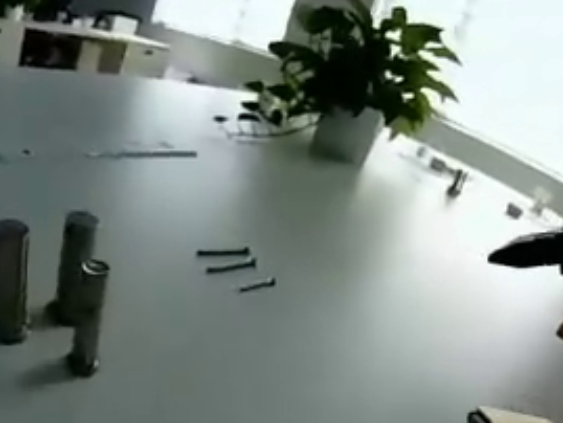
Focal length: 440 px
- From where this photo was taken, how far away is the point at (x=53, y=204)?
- Approximately 0.349 m
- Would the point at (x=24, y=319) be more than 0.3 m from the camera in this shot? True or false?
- False
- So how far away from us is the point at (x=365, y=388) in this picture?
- Approximately 0.271 m
